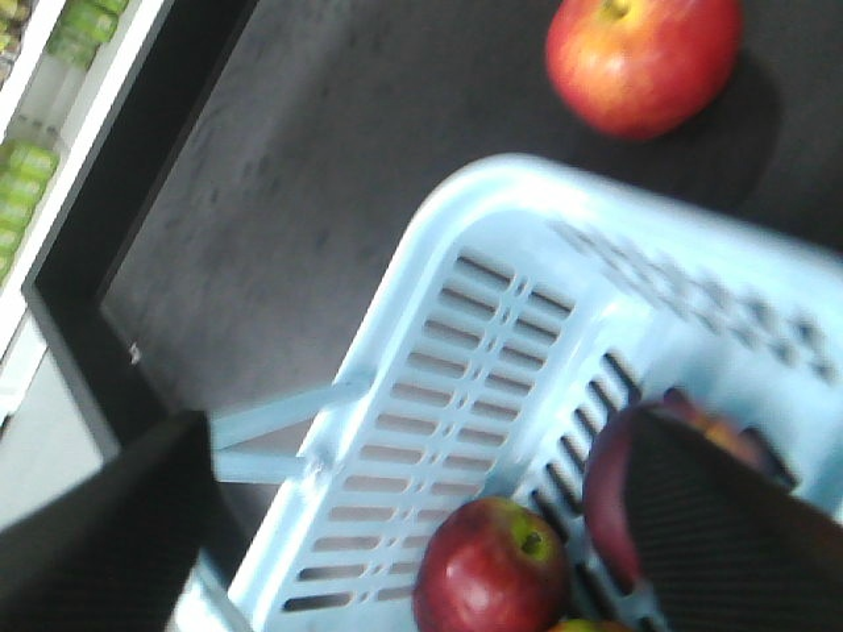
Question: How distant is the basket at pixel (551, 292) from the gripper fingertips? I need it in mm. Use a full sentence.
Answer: The basket at pixel (551, 292) is located 234 millimeters from the end effector's fingertips.

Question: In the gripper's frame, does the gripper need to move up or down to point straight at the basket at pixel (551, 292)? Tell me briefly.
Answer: It's down in the gripper's frame.

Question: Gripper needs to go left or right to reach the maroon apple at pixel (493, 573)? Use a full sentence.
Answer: In this image, the maroon apple at pixel (493, 573) sits on the gripper's right.

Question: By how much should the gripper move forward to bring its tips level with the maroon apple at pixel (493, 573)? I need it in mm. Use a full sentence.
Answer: The axial distance from the jaws to the maroon apple at pixel (493, 573) is 134 millimeters.

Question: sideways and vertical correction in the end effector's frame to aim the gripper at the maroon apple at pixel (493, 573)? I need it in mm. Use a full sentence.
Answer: The gripper should go 34 millimeters to the right and 158 millimeters down.

